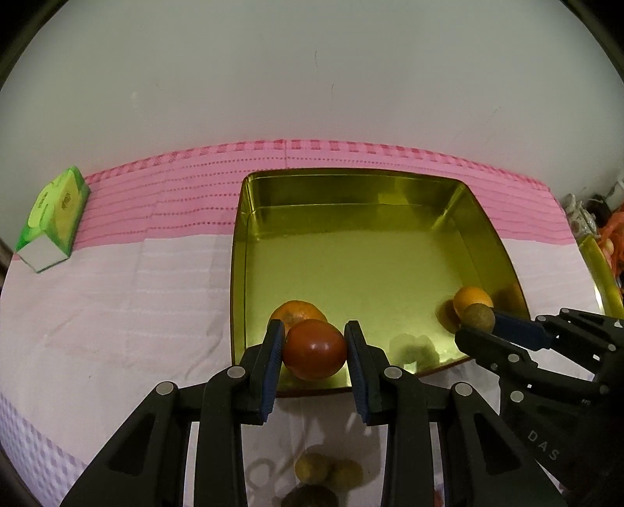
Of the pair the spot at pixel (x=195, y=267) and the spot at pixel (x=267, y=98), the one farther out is the spot at pixel (x=267, y=98).
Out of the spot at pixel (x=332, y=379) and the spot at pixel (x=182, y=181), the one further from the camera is the spot at pixel (x=182, y=181).
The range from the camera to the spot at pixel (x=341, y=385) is one hundred fifty-eight millimetres.
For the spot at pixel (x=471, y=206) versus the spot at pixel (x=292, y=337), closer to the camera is the spot at pixel (x=292, y=337).
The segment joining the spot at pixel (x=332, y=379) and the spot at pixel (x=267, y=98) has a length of three hundred ten millimetres.
